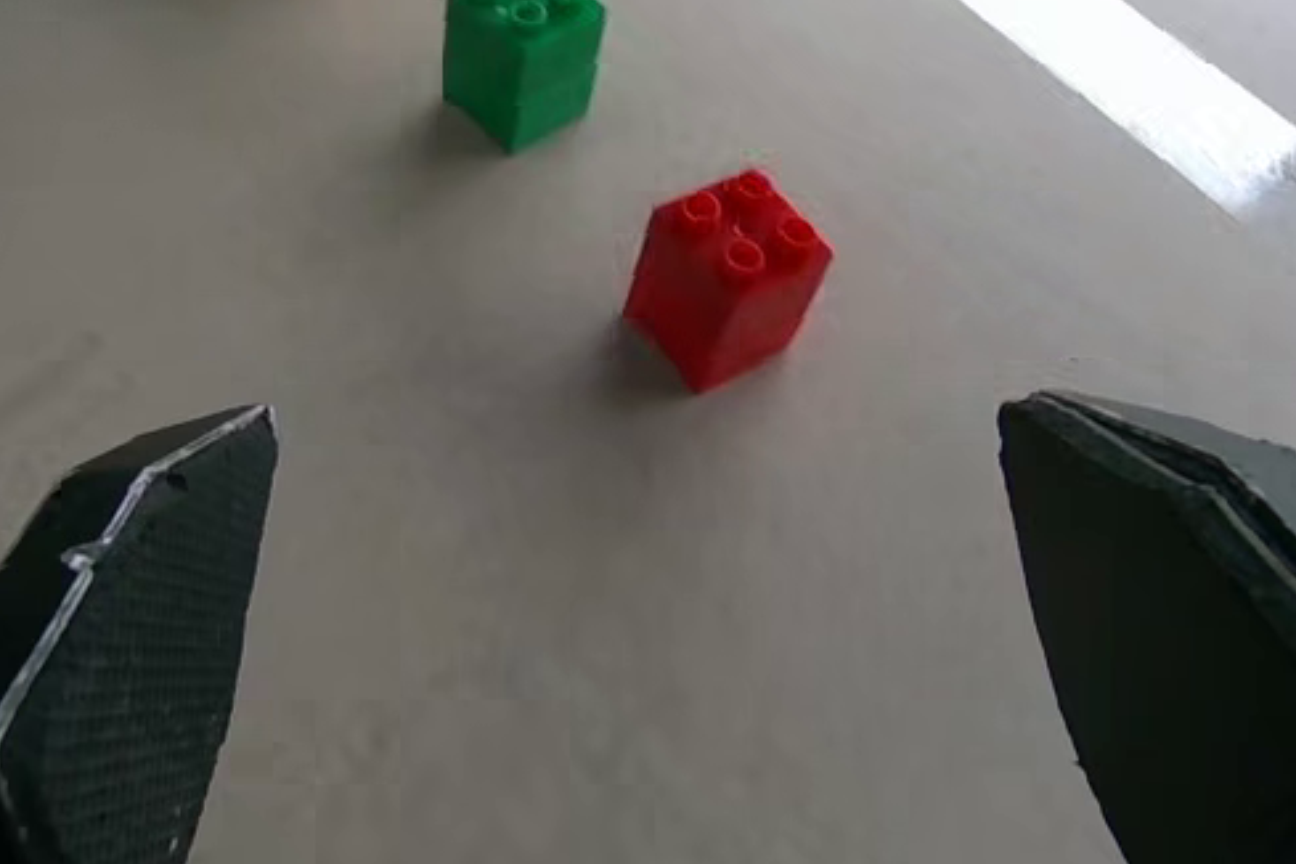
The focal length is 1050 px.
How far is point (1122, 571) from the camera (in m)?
0.078
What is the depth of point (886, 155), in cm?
30.4
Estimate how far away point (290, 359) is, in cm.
23.8
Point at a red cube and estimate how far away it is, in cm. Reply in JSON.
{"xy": [724, 274], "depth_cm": 22.2}
